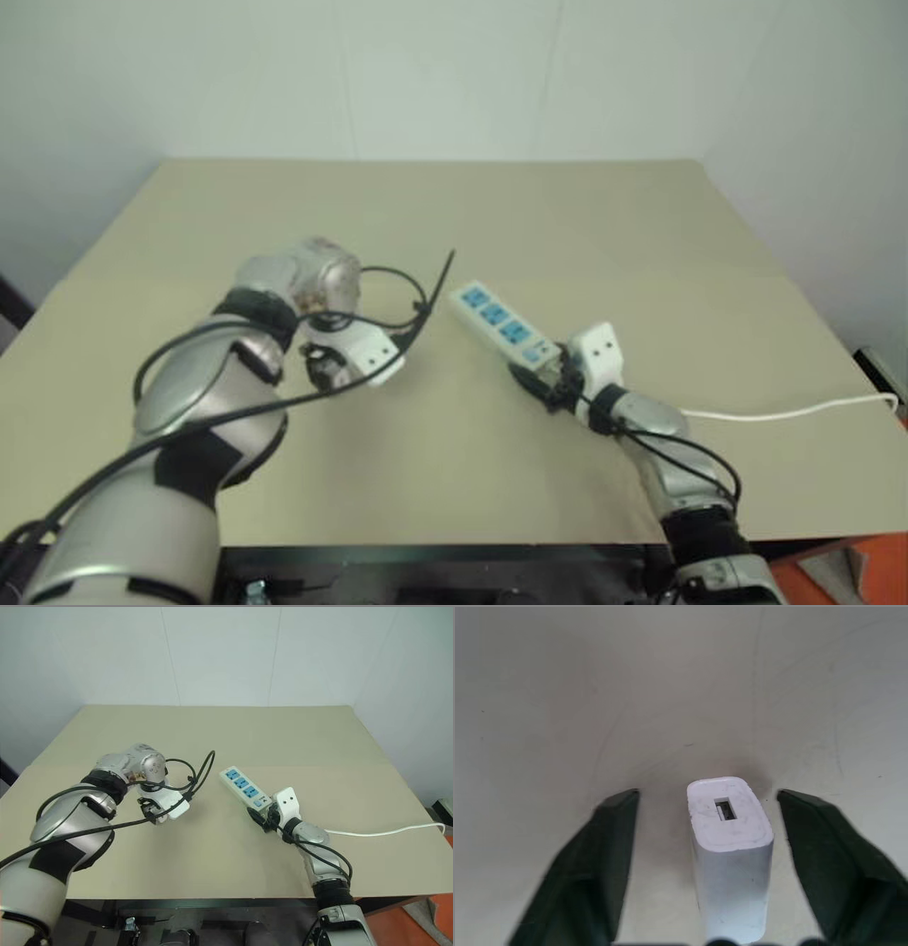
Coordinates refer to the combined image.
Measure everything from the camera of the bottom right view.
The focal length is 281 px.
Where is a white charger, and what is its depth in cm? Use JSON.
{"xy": [729, 855], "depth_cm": 8.0}
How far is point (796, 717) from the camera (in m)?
0.097
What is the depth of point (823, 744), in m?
0.103
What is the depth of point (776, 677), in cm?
8.9
